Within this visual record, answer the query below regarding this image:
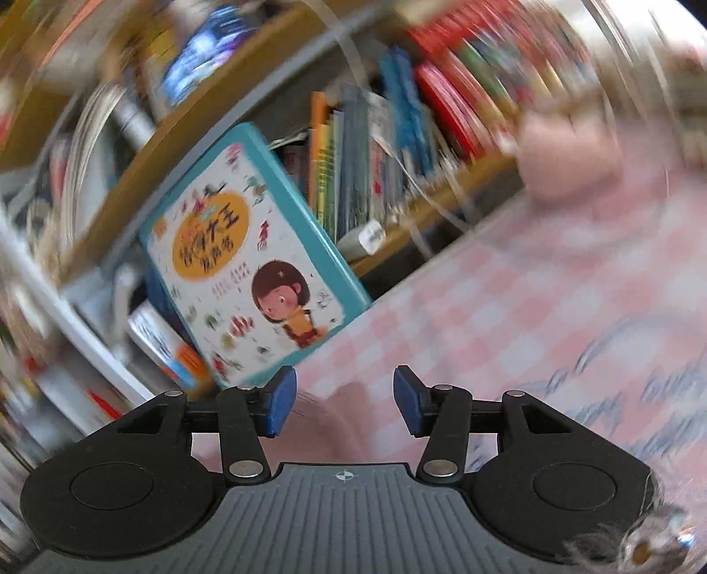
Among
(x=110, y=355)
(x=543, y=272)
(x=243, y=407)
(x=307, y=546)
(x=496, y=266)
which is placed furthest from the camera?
(x=110, y=355)

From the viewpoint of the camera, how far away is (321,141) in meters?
0.392

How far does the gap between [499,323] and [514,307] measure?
17 millimetres

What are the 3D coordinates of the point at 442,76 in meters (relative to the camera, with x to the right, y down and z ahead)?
(0.139, -0.303, 0.371)

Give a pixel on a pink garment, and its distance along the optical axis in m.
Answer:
(335, 423), 0.241 m

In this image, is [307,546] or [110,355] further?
[110,355]

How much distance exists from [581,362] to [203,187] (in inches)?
16.81

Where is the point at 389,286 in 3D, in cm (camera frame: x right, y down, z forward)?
(5.7, -0.9, 39.5)

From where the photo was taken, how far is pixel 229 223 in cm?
38.1

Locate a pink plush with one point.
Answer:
(570, 158)

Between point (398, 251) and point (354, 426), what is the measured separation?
0.724ft

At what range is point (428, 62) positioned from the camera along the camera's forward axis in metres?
0.361

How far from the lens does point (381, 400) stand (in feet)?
0.774

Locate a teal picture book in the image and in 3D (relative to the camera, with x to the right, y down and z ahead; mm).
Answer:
(248, 261), at (-112, -40, 382)

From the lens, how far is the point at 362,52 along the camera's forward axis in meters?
0.437

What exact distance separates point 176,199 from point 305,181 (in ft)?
0.588

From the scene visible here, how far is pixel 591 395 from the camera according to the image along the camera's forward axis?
0.121 meters

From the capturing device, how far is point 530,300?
0.201m

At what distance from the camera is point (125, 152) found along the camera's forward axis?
15.60 inches

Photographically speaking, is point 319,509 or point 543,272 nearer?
point 319,509
